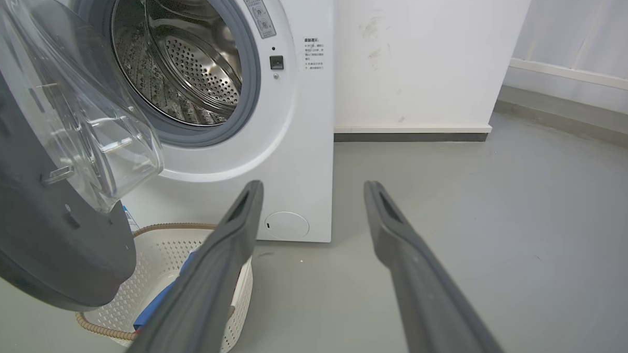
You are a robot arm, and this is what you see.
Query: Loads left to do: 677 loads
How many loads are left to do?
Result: 677 loads
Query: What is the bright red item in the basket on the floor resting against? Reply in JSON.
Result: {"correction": "The item in the basket is blue, not red.", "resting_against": "the inside of the basket"}
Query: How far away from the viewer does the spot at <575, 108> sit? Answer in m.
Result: 1.293
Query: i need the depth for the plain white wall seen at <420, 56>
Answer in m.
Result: 0.932
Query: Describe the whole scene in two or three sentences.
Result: A white washing machine stands on a smooth grey floor with its door swung open, showing a shiny metal drum with holes in it. A pale basket with a tan rim sits below the door and holds something blue. To the right is a white surface with a few smudges, and two grey gripper fingers point into the scene from the bottom.
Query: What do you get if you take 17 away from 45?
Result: Taking 17 away from 45 leaves 28.
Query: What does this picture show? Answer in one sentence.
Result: It shows a front-loading machine with its round door open, a basket on the floor beneath it, and two gripper fingers reaching into view.
